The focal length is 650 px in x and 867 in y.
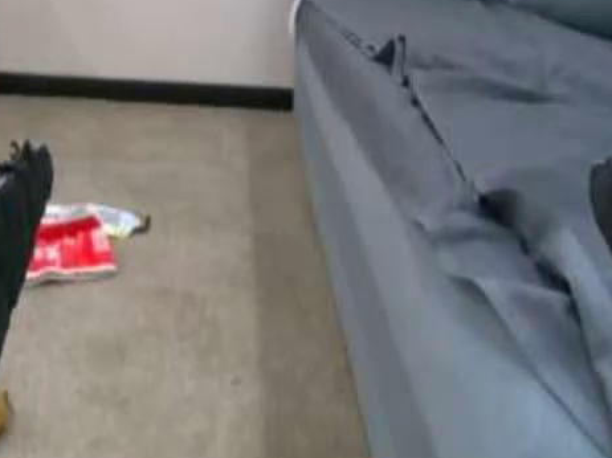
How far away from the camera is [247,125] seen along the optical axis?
66.19 inches

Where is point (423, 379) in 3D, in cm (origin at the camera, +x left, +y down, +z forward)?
(-7.9, 7.7, 45.3)

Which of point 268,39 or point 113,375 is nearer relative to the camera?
point 113,375

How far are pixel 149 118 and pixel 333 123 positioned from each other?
894mm

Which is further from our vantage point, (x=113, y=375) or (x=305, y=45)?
(x=305, y=45)

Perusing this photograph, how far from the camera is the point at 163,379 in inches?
34.10

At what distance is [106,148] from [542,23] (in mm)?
940

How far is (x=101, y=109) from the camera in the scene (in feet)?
5.496

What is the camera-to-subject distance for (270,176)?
1445 mm

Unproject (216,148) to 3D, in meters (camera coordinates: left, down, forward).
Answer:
(0.217, -0.145, 1.534)

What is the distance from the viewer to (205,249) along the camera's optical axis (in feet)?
3.793

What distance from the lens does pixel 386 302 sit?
0.566 metres

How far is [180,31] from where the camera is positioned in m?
1.714

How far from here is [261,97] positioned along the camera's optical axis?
179.7cm

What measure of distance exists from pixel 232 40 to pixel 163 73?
0.202 m

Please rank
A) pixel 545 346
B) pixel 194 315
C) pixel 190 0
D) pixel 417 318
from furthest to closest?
pixel 190 0, pixel 194 315, pixel 417 318, pixel 545 346

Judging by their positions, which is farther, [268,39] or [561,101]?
[268,39]

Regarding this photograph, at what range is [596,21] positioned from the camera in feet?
3.832

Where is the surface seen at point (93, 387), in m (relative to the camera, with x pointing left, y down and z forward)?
(0.280, 0.155, 0.837)

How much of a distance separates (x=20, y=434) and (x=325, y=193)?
504mm

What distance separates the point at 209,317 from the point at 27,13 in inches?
40.38

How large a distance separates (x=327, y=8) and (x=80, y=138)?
2.265 feet

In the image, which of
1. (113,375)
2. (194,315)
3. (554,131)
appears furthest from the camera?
(194,315)
